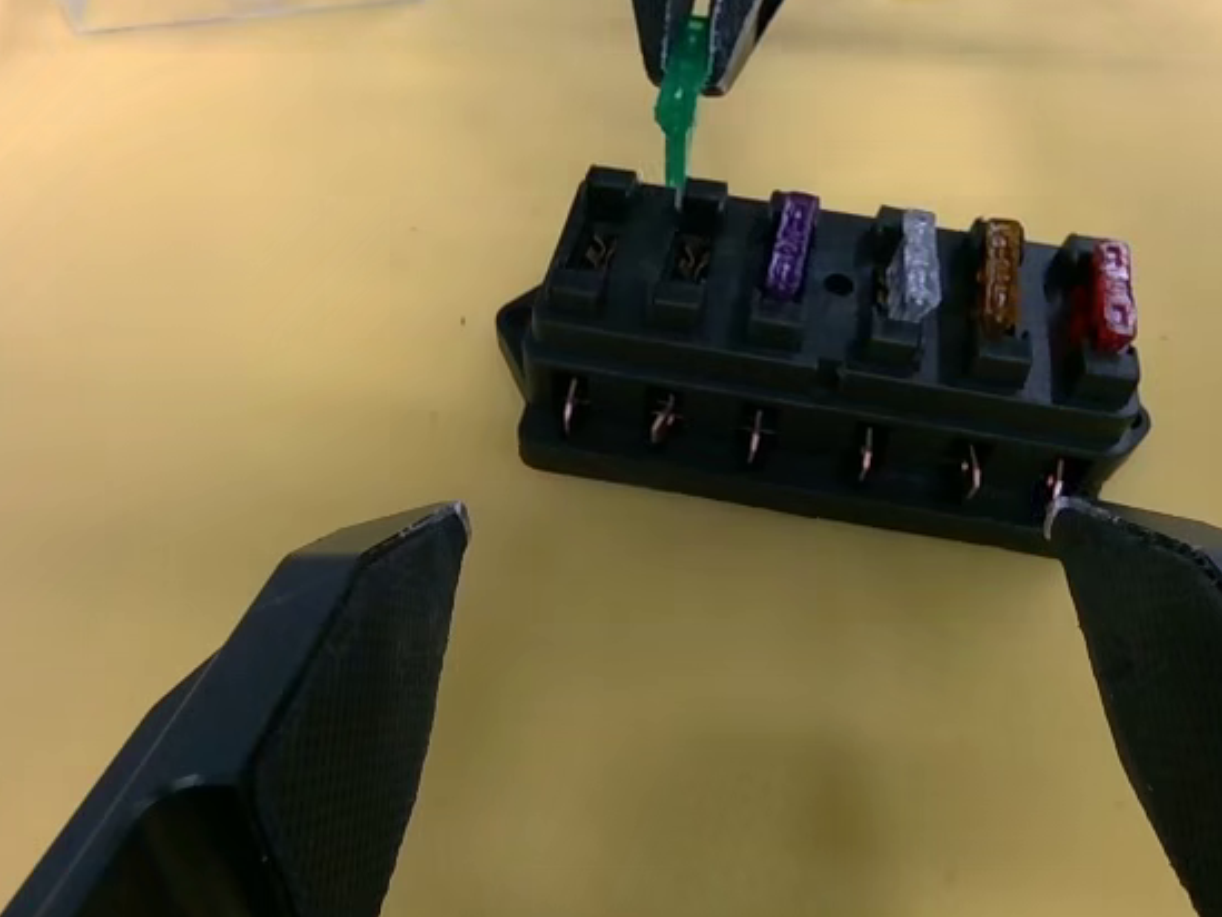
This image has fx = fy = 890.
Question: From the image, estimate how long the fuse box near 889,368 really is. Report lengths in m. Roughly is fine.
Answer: ~0.10 m

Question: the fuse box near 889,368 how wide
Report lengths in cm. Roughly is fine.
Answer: ~5 cm

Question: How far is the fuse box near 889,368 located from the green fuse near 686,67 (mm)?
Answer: ~50 mm

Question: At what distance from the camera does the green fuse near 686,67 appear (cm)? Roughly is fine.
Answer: ~11 cm

